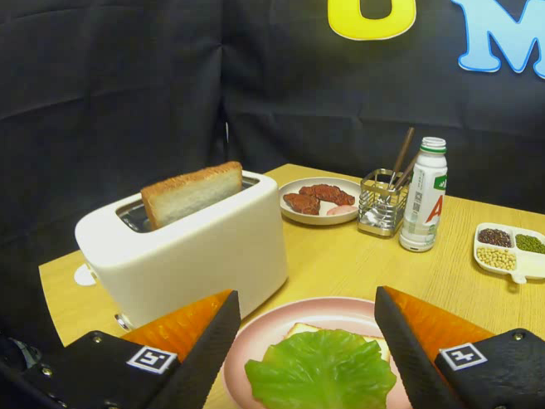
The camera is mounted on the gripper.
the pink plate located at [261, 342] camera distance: 28.0 centimeters
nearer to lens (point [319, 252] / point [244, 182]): point [244, 182]
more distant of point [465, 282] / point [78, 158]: point [78, 158]
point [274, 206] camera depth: 30.6 centimeters
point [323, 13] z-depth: 65.3 centimeters
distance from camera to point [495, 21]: 35.0 centimeters
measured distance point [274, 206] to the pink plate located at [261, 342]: 18.5 centimeters
